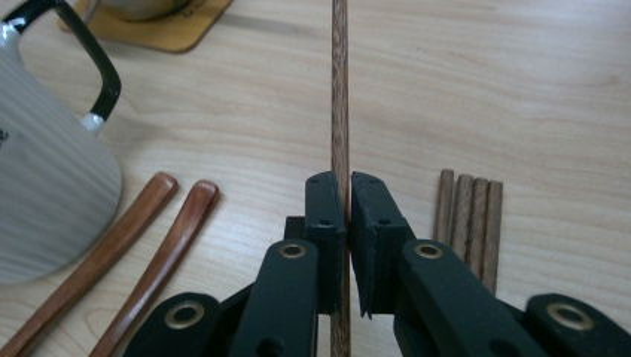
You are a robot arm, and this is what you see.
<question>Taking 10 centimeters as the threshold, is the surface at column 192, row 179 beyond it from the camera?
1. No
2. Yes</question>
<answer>2</answer>
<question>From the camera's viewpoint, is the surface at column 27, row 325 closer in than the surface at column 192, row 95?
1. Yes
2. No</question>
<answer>1</answer>
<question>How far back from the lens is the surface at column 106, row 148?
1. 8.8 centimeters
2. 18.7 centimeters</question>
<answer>2</answer>
